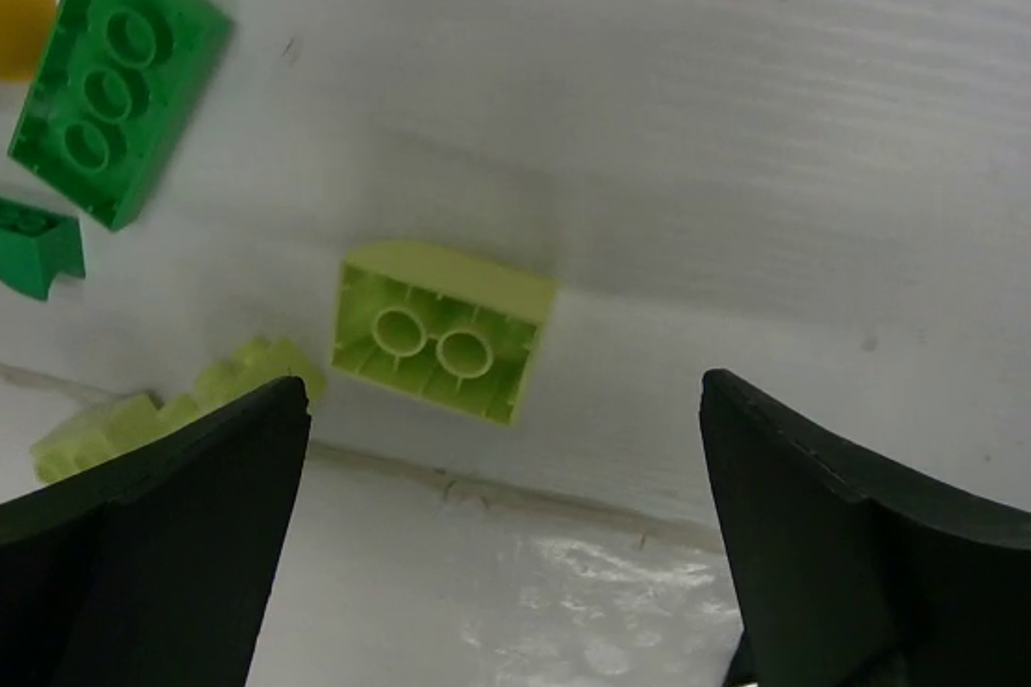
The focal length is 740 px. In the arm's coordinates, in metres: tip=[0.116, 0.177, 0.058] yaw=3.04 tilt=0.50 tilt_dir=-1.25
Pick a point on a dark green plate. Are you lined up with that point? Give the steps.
Dark green plate: pixel (118, 77)
Spot straight below the gripper: (525, 342)
Offset right in the image: about -0.094 m
Offset up in the image: about 0.058 m
Image right, in the arm's axes = (cos(yaw), sin(yaw)) = (cos(3.04), sin(3.04)) = (-0.995, 0.101)
Image up, in the arm's axes = (-sin(yaw), cos(yaw)) = (-0.101, -0.995)
Move = offset right * image right + offset up * image up = -0.094 * (-0.995, 0.101) + 0.058 * (-0.101, -0.995) = (0.088, -0.067) m
Target = tip + move = (0.116, 0.177) + (0.088, -0.067) = (0.204, 0.110) m
Length of the move = sqrt(0.088^2 + (-0.067)^2) = 0.111 m
Lined up (within 0.02 m)? 0.111 >= 0.02, so no
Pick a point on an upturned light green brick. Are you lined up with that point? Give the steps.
Upturned light green brick: pixel (441, 336)
Spot straight below the gripper: (525, 342)
Offset right in the image: about -0.018 m
Offset up in the image: about 0.002 m
Image right, in the arm's axes = (cos(yaw), sin(yaw)) = (cos(3.04), sin(3.04)) = (-0.995, 0.101)
Image up, in the arm's axes = (-sin(yaw), cos(yaw)) = (-0.101, -0.995)
Move = offset right * image right + offset up * image up = -0.018 * (-0.995, 0.101) + 0.002 * (-0.101, -0.995) = (0.018, -0.004) m
Target = tip + move = (0.116, 0.177) + (0.018, -0.004) = (0.134, 0.173) m
Length of the move = sqrt(0.018^2 + (-0.004)^2) = 0.018 m
Lined up (within 0.02 m)? 0.018 < 0.02, so yes
